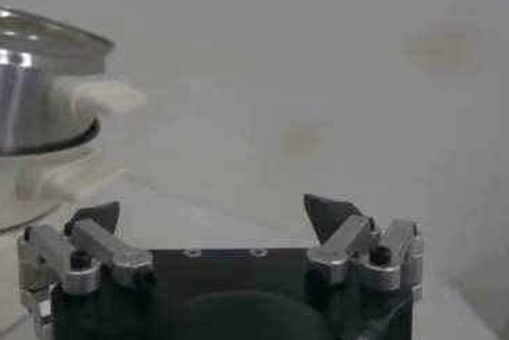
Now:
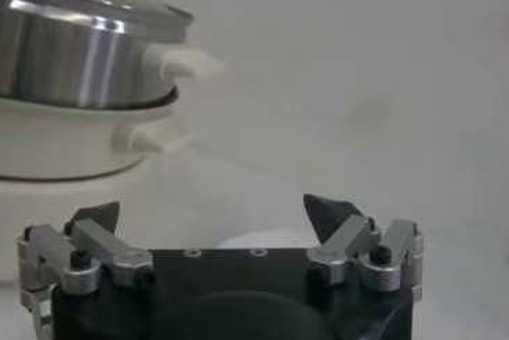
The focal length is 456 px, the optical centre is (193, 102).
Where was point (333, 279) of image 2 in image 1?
on the gripper
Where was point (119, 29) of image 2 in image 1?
[25, 63]
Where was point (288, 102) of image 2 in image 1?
[222, 134]
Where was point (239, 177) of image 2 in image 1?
[174, 215]
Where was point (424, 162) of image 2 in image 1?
[357, 188]
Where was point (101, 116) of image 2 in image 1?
[6, 165]
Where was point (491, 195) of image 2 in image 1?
[422, 218]
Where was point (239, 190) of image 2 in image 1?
[174, 229]
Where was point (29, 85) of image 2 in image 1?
out of view
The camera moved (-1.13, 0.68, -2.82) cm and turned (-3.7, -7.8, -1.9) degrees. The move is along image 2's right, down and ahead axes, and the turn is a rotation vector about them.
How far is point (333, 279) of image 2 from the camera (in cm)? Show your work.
Same point in image 1: it moves with the camera, so can't triangulate
Depth by eye ≈ 14.6 cm
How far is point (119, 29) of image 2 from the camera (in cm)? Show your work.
Same point in image 1: (25, 63)
Lens distortion: small
Without the rotation = (25, 63) rotated by (3.7, 7.8, 1.9) degrees = (93, 31)
Parallax in x = 93 - 119 = -26 px
Pixels from centre = 93 - 193 = -100 px
Depth = (focal length × move right - pixels from centre × move ahead) / parallax = (456 × (-1.13) - (-100) × (-2.82)) / (-26) = (-515.28 - 282) / (-26) = -797.28 / (-26) = 30.7 cm
